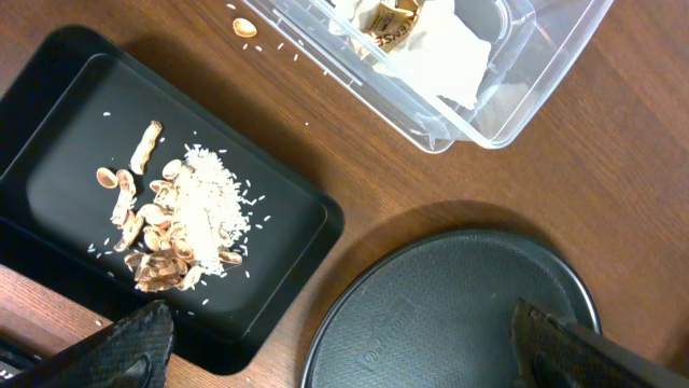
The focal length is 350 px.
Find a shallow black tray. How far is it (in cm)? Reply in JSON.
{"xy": [82, 81], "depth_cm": 29.4}
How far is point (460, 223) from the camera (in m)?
0.381
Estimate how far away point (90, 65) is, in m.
0.294
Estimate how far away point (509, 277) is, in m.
0.397
